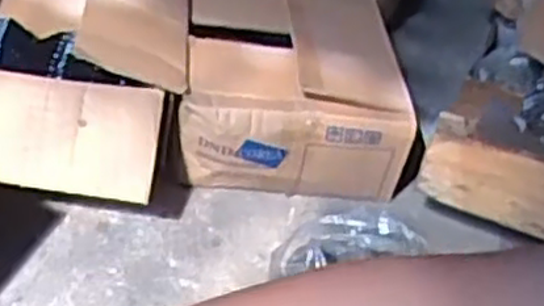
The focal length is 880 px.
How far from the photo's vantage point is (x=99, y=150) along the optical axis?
0.960 meters

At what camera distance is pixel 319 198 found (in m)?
1.125

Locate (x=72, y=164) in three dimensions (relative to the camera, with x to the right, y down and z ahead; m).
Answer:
(-0.214, 0.013, 0.937)

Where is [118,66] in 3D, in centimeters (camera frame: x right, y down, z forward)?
(-17.8, -10.0, 100.7)

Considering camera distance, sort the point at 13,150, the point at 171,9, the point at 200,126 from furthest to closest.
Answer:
the point at 171,9
the point at 200,126
the point at 13,150

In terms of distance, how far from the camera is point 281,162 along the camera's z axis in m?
1.064

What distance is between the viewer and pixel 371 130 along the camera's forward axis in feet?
3.501

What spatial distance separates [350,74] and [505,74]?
0.309 m

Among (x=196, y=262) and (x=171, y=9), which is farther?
(x=171, y=9)

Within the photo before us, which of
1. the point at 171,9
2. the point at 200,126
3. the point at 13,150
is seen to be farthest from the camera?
the point at 171,9

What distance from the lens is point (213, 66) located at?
107.7 centimetres

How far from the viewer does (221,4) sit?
1230mm

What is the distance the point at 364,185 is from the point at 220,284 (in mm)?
253

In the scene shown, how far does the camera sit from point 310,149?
1062 millimetres

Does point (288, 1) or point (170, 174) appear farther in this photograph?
point (288, 1)

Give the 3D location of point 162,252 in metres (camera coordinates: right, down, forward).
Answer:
(-0.124, 0.112, 0.993)

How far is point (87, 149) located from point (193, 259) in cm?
17.2

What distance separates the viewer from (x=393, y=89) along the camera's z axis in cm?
110.3

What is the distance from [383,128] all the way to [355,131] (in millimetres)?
34

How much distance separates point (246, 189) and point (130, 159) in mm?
178

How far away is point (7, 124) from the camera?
0.937 m

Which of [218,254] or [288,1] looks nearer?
[218,254]

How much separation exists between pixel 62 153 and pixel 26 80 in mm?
97
